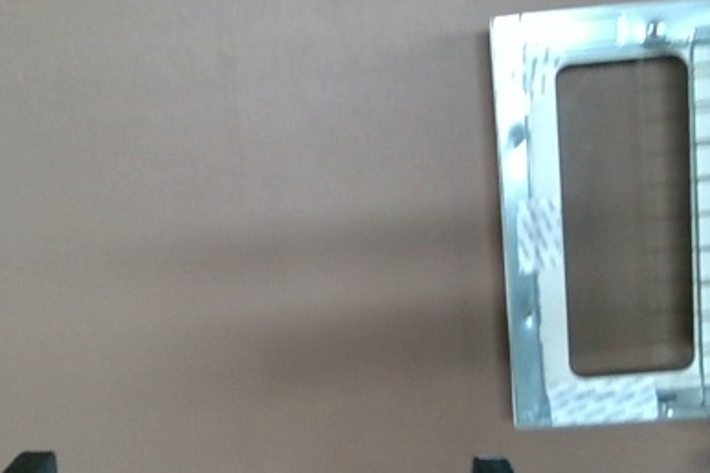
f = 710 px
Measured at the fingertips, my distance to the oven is 43 cm.
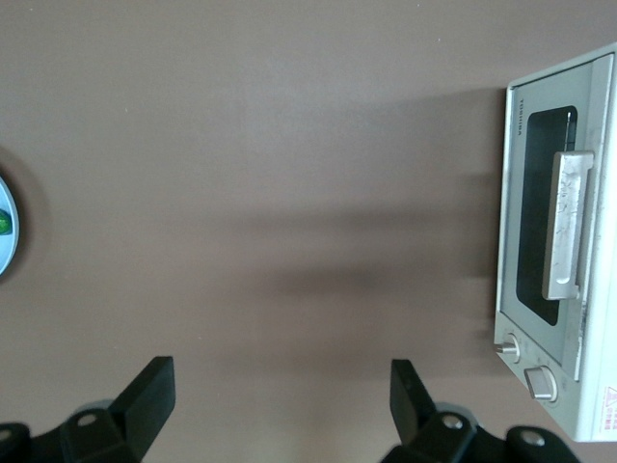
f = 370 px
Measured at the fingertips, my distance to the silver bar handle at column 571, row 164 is 30 cm.
